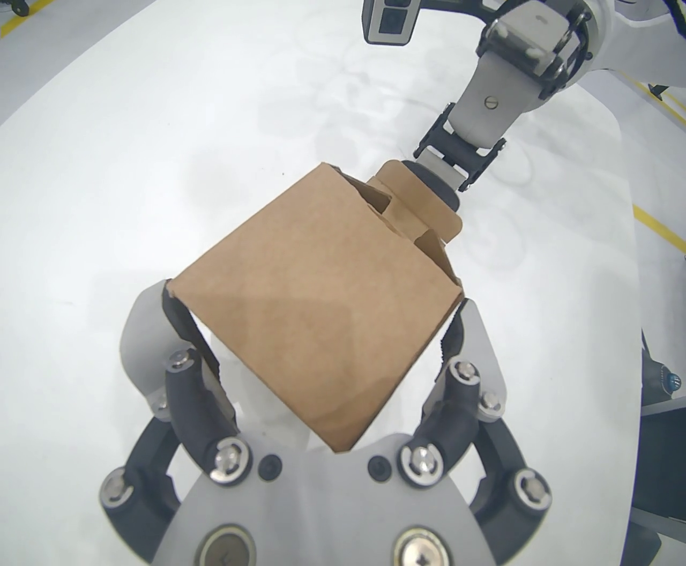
**Question:** What's the grasp width for the small brown cardboard carton in centimetres?
**Answer:** approximately 8.6 cm

**Question:** Along the viewing direction, how far away is the small brown cardboard carton in centimetres?
**Answer:** approximately 9.6 cm

